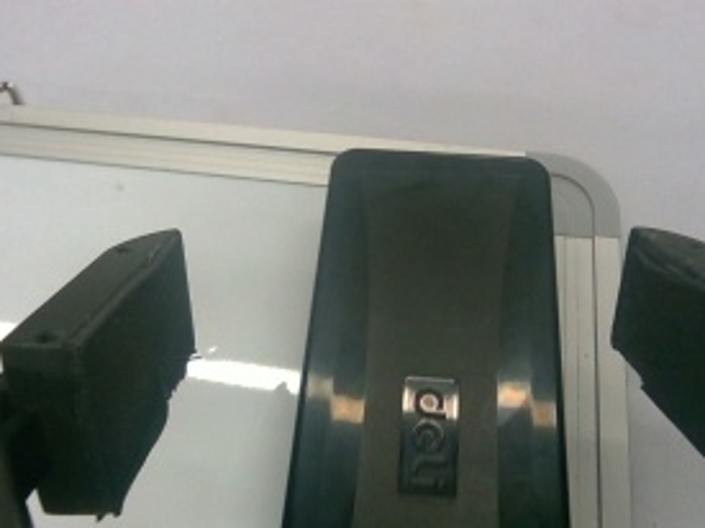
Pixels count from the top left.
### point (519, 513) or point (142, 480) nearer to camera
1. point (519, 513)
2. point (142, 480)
1. point (519, 513)

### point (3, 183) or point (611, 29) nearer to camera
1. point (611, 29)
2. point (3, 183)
2. point (3, 183)

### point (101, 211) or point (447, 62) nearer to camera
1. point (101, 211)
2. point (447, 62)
1. point (101, 211)

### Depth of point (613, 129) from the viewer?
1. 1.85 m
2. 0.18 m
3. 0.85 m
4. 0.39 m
2. 0.18 m

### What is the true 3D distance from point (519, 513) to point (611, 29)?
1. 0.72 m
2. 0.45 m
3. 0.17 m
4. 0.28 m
3. 0.17 m

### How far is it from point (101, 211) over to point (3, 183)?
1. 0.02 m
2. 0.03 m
2. 0.03 m

